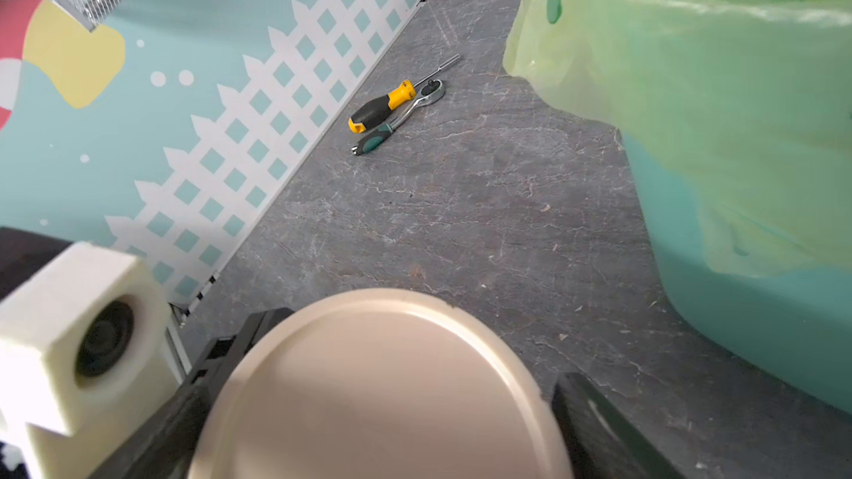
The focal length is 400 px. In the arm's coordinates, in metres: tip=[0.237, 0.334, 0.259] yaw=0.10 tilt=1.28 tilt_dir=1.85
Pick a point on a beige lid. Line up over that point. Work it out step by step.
Beige lid: pixel (379, 430)
Spot straight below the gripper: (375, 416)
Error right in the image ≈ 0.005 m
Error up in the image ≈ -0.006 m
Image right, in the arm's axes = (cos(yaw), sin(yaw)) = (cos(0.10), sin(0.10)) = (0.995, 0.100)
Image up, in the arm's axes = (-sin(yaw), cos(yaw)) = (-0.100, 0.995)
Move = error right × image right + error up × image up = 0.005 × (0.995, 0.100) + (-0.006) × (-0.100, 0.995) = (0.006, -0.005) m
New position = tip + move = (0.237, 0.334) + (0.006, -0.005) = (0.243, 0.329) m
Length of the move = √(0.006² + (-0.005)²) = 0.008 m
Already lined up (within 0.02 m)? 0.008 < 0.02, so yes
